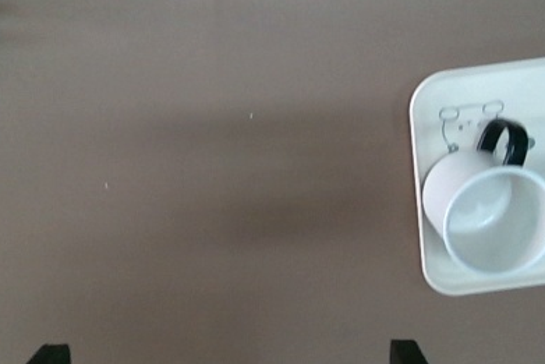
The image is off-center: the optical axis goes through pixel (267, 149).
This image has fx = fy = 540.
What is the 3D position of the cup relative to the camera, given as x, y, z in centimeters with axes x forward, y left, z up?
(51.4, -21.6, -6.0)
